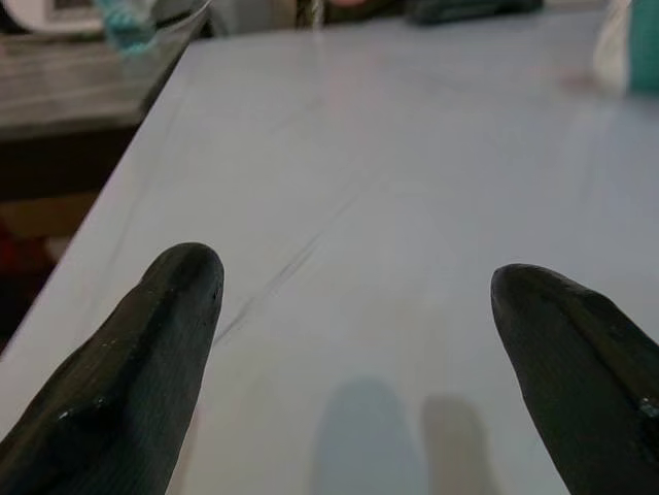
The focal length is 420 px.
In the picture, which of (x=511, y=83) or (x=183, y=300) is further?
(x=511, y=83)

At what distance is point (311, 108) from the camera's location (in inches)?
13.36

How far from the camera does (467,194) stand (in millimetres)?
220

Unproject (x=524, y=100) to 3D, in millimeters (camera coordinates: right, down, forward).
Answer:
(147, -114, 322)

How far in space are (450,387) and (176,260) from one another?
3.63 inches

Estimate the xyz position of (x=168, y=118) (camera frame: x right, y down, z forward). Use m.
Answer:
(-0.138, -0.108, 0.347)

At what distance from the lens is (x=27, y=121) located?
0.39 m

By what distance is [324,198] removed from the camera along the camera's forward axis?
0.23m

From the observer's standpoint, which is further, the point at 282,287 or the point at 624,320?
the point at 282,287

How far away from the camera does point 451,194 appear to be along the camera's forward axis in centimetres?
22.1

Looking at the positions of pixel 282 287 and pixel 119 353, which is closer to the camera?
pixel 119 353

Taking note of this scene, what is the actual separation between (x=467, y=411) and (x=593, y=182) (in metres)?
0.16

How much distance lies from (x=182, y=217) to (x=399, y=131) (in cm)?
15.7

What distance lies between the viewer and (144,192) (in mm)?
247

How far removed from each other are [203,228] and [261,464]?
0.416ft

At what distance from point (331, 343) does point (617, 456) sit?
0.315ft

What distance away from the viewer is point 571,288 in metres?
0.08

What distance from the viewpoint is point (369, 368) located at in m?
0.14

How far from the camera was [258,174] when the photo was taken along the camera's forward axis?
0.25 metres

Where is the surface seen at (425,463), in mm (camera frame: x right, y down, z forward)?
(25, 59, 114)

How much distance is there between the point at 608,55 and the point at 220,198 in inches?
12.34

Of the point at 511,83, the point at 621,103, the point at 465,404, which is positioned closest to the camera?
the point at 465,404

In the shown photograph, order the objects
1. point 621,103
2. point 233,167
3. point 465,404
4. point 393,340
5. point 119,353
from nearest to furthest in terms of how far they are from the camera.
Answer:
point 119,353 → point 465,404 → point 393,340 → point 233,167 → point 621,103
